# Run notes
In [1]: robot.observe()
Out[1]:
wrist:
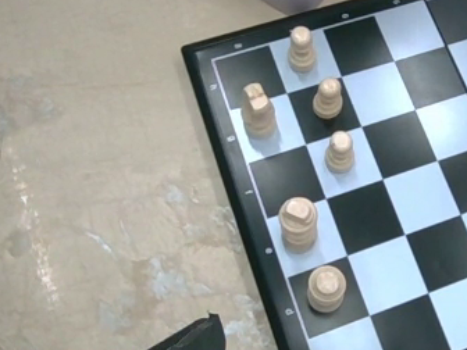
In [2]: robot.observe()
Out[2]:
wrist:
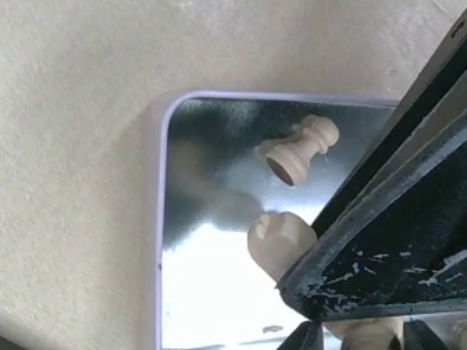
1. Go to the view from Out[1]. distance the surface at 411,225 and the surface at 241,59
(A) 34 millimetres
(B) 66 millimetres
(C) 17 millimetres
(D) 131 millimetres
D
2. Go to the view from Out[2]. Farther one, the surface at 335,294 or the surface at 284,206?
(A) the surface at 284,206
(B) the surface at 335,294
A
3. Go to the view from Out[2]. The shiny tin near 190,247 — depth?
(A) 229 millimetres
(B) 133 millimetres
A
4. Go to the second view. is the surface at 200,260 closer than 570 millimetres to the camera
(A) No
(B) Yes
B
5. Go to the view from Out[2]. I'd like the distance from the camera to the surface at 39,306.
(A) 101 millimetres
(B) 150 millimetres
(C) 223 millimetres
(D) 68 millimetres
C
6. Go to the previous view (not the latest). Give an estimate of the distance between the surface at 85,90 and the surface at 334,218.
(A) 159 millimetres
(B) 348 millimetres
A
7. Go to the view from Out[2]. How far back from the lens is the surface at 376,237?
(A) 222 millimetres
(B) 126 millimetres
B
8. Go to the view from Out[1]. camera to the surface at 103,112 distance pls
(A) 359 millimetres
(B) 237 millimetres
A
